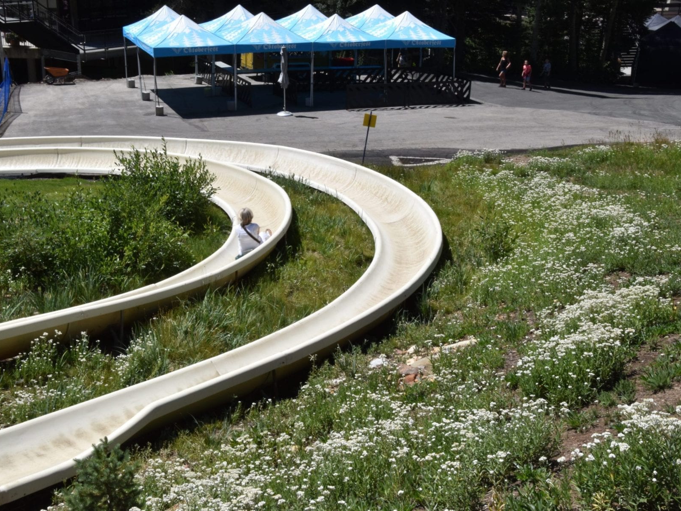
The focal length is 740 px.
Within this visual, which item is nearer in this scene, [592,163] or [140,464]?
[140,464]

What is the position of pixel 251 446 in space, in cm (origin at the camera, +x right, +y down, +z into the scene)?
(-75, 161, 621)

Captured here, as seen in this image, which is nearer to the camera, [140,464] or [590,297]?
[140,464]

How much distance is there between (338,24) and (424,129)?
895 centimetres

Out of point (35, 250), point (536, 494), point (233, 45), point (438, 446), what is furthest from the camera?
point (233, 45)

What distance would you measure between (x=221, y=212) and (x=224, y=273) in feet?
15.9

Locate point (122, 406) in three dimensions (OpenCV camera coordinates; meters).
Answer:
(-2.12, 1.46, 7.15)

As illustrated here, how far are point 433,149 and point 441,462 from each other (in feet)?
57.0

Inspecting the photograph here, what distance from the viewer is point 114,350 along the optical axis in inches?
365

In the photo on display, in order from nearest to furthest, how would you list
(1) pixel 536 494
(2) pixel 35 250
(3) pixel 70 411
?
1. (1) pixel 536 494
2. (3) pixel 70 411
3. (2) pixel 35 250

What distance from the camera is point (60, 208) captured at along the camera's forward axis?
1236cm

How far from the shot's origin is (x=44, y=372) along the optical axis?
8238 mm

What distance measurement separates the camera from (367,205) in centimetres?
1598

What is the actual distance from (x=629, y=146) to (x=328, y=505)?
52.4 feet

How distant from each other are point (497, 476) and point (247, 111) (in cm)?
2521

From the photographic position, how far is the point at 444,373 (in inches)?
288

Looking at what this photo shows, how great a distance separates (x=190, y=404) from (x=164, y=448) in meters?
0.51

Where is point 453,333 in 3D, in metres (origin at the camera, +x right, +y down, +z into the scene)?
(1.35, 0.94, 8.92)

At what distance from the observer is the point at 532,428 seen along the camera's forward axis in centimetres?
534

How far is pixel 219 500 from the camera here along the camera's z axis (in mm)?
5033

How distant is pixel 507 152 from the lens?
2072 centimetres

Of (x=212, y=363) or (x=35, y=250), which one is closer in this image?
(x=212, y=363)

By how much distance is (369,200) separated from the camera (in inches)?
636
